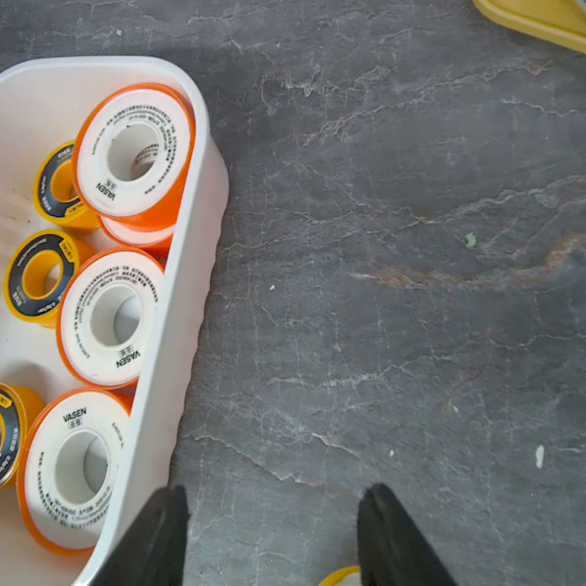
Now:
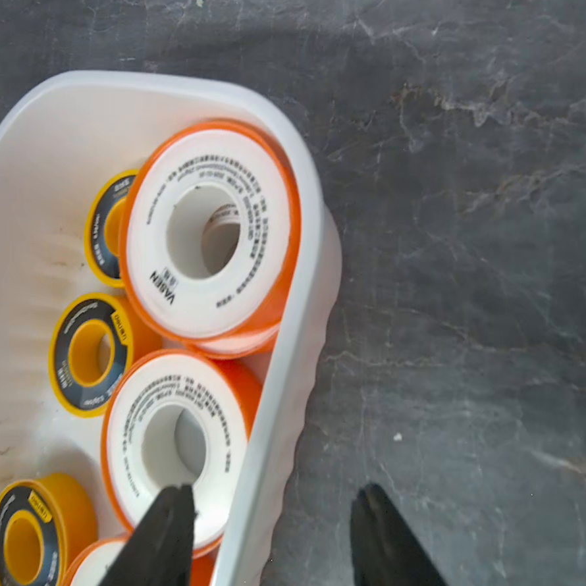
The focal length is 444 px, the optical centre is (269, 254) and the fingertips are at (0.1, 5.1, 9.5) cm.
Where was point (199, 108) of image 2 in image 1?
[128, 77]
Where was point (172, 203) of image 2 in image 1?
[111, 138]
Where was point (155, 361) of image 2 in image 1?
[98, 261]
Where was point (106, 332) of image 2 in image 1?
[54, 259]
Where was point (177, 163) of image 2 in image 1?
[113, 113]
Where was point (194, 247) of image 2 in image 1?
[126, 173]
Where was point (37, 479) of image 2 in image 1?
out of view
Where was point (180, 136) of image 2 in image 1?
[114, 95]
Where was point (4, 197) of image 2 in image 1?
out of view
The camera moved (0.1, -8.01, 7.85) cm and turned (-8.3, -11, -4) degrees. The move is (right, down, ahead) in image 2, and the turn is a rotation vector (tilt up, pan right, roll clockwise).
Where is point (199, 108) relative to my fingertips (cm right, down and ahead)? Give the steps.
In image 1: (128, 77)
Lens distortion: small, but non-square pixels can throw off triangulation
Estimated depth ≈ 15.4 cm
Right of the camera ≈ -2.4 cm
Down from the camera ≈ -4.7 cm
From the fingertips = (right, down, depth) - fingertips = (-2.4, -4.7, 15.4) - (0.1, 5.1, 9.5) = (-2.5, -9.8, 5.9) cm
Between the fingers? no
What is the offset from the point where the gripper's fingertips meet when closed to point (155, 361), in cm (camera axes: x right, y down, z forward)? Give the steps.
In image 1: (98, 261)
Lens distortion: small
Corrected for the turn = (98, 261) rotated by (8.3, 11, 4) degrees = (191, 189)
Disparity in y = 189 - 361 = -172 px
Pixels from centre = 189 - 254 = -65 px
Depth = (focal length × move down - pixels from centre × move ahead) / disparity = (444 × (-8.01) - (-65) × 7.85) / (-172) = (-3556.44 - (-510.25)) / (-172) = -3046.19 / (-172) = 17.7 cm
Right of the camera ≈ -4.5 cm
Down from the camera ≈ 4.0 cm
From the fingertips = (right, down, depth) - fingertips = (-4.5, 4.0, 17.7) - (0.1, 5.1, 9.5) = (-4.6, -1.1, 8.2) cm
Between the fingers? no
